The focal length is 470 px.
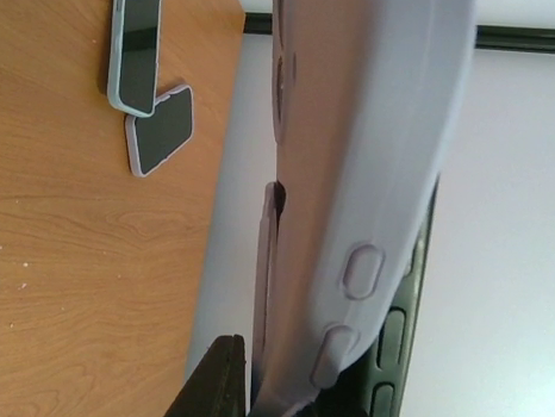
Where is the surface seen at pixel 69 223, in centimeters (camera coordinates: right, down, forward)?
(-19.2, 1.4, 42.1)

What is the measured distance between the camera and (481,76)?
78.3cm

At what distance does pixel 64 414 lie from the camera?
1.514 feet

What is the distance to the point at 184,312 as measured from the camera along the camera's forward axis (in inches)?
29.08

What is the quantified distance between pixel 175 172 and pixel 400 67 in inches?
23.79

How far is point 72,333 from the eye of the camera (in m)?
0.453

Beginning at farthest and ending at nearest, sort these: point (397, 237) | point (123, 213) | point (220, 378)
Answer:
point (123, 213)
point (220, 378)
point (397, 237)

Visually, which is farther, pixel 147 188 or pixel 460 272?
pixel 460 272

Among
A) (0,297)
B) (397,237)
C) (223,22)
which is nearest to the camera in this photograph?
(397,237)

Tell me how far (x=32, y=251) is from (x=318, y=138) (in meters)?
0.392

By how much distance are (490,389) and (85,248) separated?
64.1 cm

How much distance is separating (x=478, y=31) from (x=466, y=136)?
172 millimetres

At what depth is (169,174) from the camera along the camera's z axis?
612 mm

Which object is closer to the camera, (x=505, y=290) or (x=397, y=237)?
(x=397, y=237)

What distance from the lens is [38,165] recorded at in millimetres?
371

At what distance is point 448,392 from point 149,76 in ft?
2.129

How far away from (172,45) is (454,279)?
21.95 inches

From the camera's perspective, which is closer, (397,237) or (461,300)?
(397,237)

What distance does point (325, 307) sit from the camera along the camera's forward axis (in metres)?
0.056

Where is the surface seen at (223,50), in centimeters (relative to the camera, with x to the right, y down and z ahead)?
(-8.6, -25.1, 72.9)

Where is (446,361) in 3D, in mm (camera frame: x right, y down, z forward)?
(267, 243, 756)

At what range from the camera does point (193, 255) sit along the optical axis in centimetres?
74.1

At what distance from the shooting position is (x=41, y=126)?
366 millimetres
